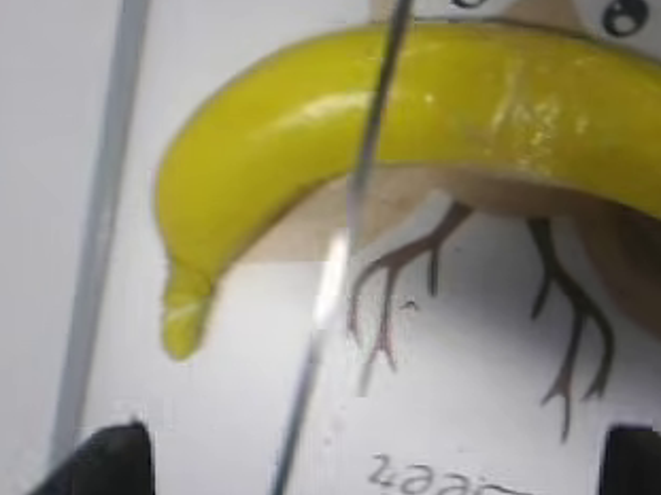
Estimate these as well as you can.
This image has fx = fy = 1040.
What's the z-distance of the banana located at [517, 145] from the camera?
approx. 23.4 cm
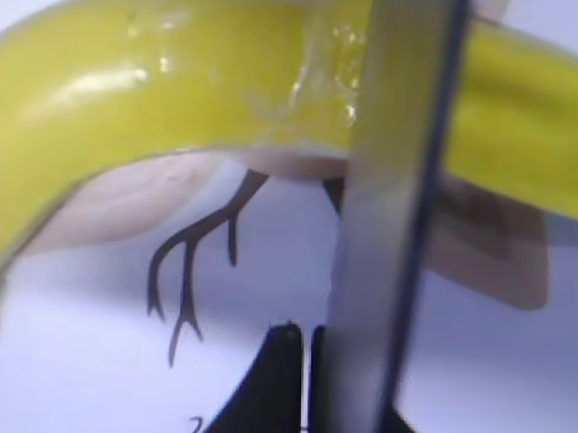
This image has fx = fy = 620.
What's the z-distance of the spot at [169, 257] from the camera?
approx. 16.1 cm
